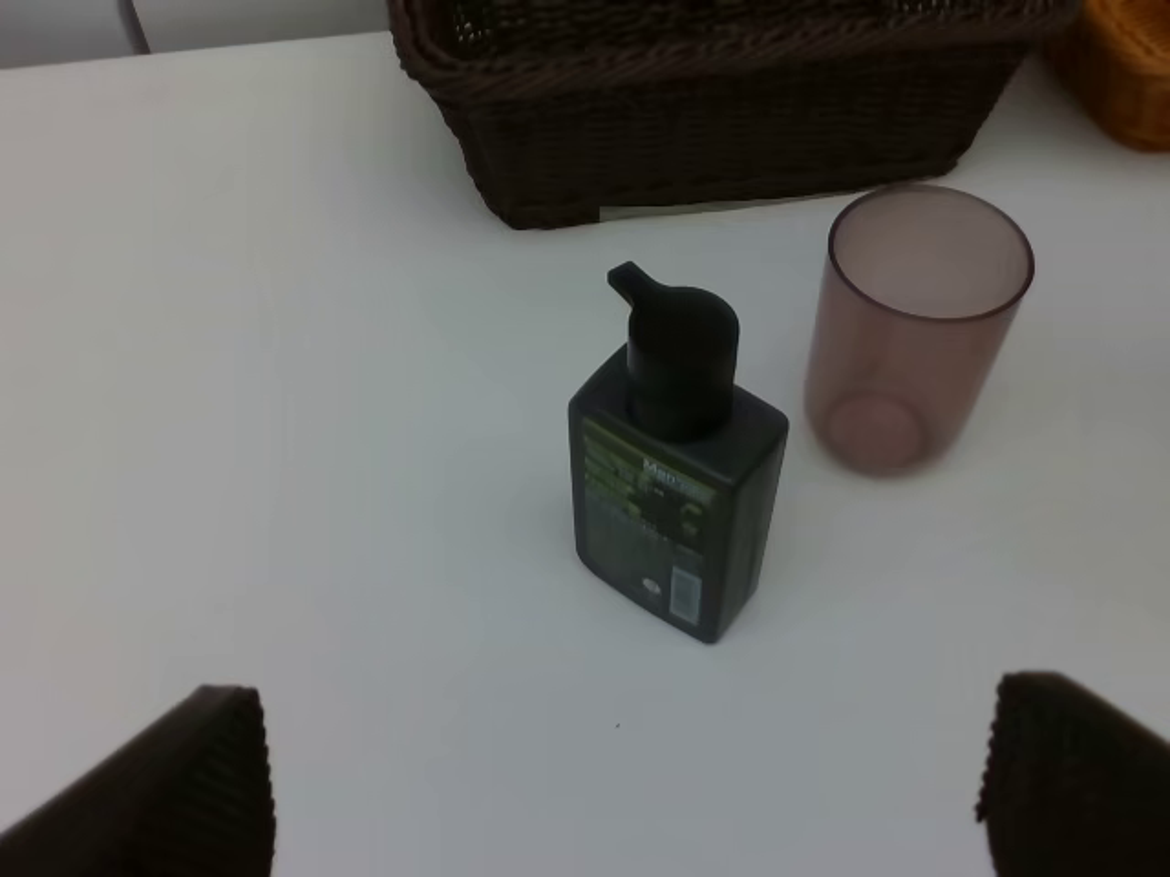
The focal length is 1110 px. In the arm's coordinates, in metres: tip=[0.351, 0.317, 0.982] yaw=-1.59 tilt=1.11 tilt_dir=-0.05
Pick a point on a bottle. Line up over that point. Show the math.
Bottle: pixel (677, 452)
Where the gripper would land: below the image
Gap right in the image ≈ 0.029 m
Gap up in the image ≈ 0.152 m
Image right, in the arm's axes = (cos(yaw), sin(yaw)) = (cos(-1.59), sin(-1.59)) = (-0.019, -1.000)
Image up, in the arm's axes = (-sin(yaw), cos(yaw)) = (1.000, -0.019)
Move = gap right × image right + gap up × image up = 0.029 × (-0.019, -1.000) + 0.152 × (1.000, -0.019) = (0.151, -0.032) m
New position = tip + move = (0.351, 0.317) + (0.151, -0.032) = (0.502, 0.285) m
Distance to move = √(0.151² + (-0.032)²) = 0.154 m
Lined up before moving (within 0.02 m)? 0.154 ≥ 0.02, so no
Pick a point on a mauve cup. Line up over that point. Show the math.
Mauve cup: pixel (933, 269)
Where the gripper would land: below the image
Gap right in the image ≈ 0.130 m
Gap up in the image ≈ 0.256 m
Image right, in the arm's axes = (cos(yaw), sin(yaw)) = (cos(-1.59), sin(-1.59)) = (-0.019, -1.000)
Image up, in the arm's axes = (-sin(yaw), cos(yaw)) = (1.000, -0.019)
Move = gap right × image right + gap up × image up = 0.130 × (-0.019, -1.000) + 0.256 × (1.000, -0.019) = (0.254, -0.135) m
New position = tip + move = (0.351, 0.317) + (0.254, -0.135) = (0.605, 0.182) m
Distance to move = √(0.254² + (-0.135)²) = 0.288 m
Lined up before moving (within 0.02 m)? 0.288 ≥ 0.02, so no
